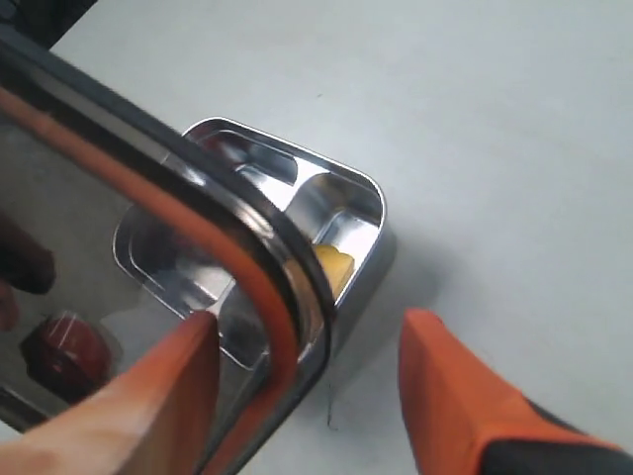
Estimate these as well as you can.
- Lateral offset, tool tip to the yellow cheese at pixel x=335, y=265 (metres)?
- right 0.018 m
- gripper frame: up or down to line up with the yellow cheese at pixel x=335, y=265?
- down
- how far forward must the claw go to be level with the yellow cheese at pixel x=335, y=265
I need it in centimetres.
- 21.5 cm
